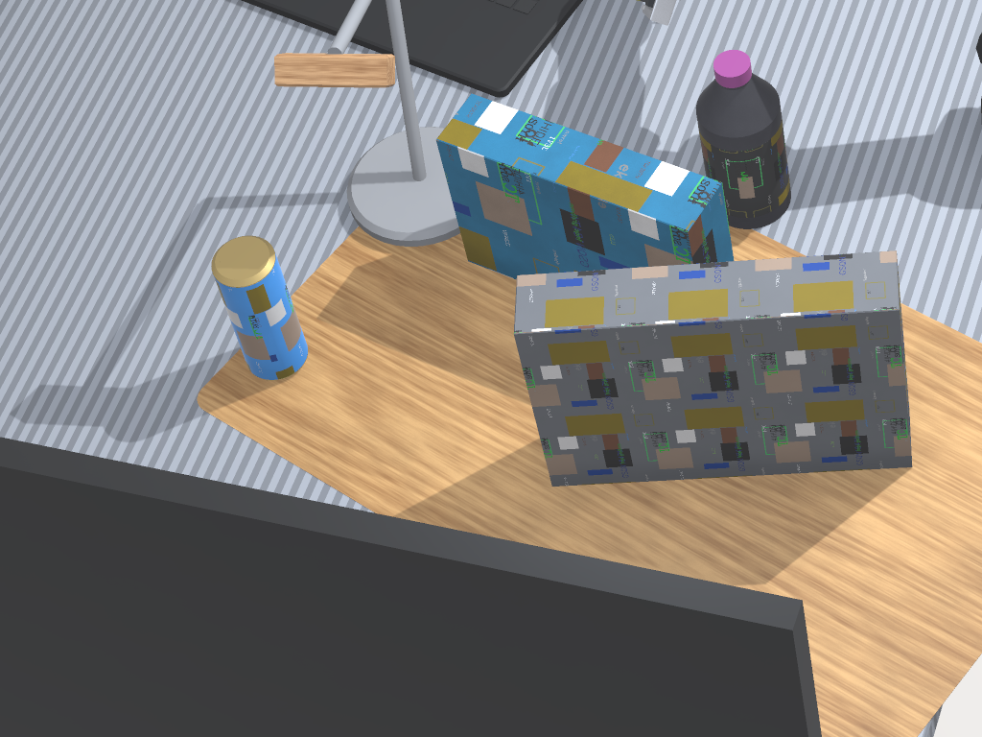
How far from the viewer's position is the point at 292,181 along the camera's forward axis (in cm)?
258.3

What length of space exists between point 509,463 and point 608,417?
0.13m

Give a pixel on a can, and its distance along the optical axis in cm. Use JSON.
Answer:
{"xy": [260, 307], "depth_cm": 236.9}

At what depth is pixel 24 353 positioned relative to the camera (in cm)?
251.3

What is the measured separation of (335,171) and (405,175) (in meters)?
0.07

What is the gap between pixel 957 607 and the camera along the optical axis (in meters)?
2.21

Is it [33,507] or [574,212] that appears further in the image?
[574,212]

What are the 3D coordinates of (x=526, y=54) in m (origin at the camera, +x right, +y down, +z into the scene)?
(0.032, -0.280, 2.613)

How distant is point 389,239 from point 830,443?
0.45 metres

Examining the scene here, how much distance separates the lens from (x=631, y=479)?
232.5cm

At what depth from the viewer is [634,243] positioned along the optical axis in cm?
232.5

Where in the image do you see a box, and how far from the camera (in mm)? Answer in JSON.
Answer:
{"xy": [572, 199], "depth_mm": 2326}

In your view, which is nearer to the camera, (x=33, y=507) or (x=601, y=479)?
(x=33, y=507)

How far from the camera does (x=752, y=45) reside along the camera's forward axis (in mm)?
2592

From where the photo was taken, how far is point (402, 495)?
7.735 feet

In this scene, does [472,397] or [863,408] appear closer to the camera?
[863,408]

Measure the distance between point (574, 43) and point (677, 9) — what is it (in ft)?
0.32

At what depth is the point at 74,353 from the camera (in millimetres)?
2504

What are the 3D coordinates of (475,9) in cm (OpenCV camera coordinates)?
(-1.4, -32.6, 265.8)
